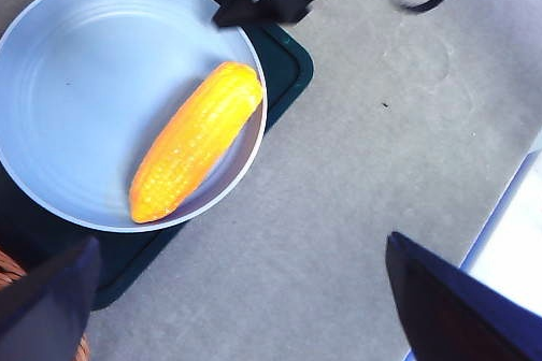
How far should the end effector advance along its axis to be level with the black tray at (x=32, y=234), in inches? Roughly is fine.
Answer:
8 in
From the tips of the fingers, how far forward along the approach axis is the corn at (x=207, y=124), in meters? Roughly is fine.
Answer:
0.23 m
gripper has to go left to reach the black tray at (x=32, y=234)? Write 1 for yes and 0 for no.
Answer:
1
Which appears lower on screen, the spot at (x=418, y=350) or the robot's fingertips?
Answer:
The spot at (x=418, y=350)
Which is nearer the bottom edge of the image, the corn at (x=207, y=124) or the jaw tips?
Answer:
The jaw tips
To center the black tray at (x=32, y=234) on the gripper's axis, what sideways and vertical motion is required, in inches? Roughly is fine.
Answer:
Left: 6 in and down: 5 in
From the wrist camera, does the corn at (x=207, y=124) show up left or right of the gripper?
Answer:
Left
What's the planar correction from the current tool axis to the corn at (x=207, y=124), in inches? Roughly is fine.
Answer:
Left: 1 in and down: 2 in
